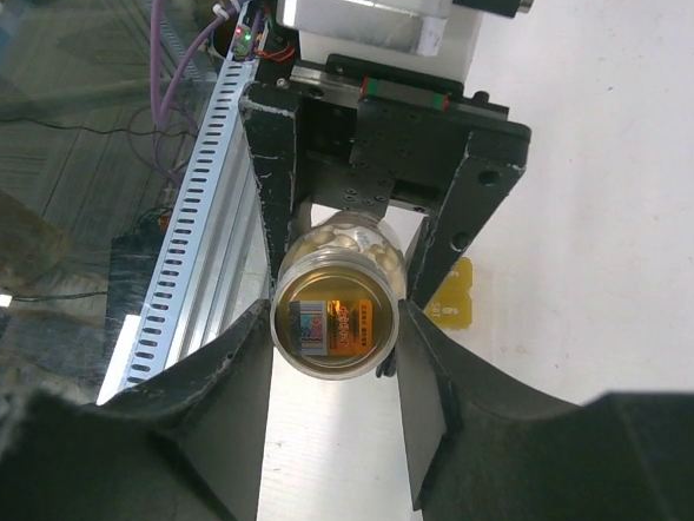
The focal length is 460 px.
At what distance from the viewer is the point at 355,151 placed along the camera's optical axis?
18.7cm

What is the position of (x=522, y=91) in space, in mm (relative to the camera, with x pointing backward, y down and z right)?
(-438, -162, 168)

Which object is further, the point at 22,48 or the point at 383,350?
the point at 22,48

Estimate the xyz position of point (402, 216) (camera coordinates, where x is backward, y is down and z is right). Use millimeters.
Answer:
(-405, -39, 49)

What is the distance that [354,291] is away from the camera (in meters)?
0.136

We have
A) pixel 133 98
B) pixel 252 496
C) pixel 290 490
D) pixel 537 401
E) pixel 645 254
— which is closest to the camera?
pixel 537 401

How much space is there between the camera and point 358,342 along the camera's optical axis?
5.50 inches

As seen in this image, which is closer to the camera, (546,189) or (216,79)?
(546,189)

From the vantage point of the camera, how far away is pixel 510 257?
1.261 feet

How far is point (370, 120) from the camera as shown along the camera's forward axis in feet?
0.541

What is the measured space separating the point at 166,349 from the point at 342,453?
6.89 inches

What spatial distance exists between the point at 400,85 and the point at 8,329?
0.489 m

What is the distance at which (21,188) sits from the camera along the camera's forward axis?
0.541 meters

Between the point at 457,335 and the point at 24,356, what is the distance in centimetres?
40.6

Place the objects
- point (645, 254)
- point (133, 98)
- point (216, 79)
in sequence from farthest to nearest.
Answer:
point (133, 98), point (216, 79), point (645, 254)

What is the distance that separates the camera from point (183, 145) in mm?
496

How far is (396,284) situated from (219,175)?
13.03 inches

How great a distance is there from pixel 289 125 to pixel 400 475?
280 millimetres

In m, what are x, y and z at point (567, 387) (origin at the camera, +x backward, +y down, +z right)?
(-0.345, 0.095, 0.166)

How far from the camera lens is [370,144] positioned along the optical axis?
0.179m

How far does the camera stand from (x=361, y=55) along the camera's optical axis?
159mm
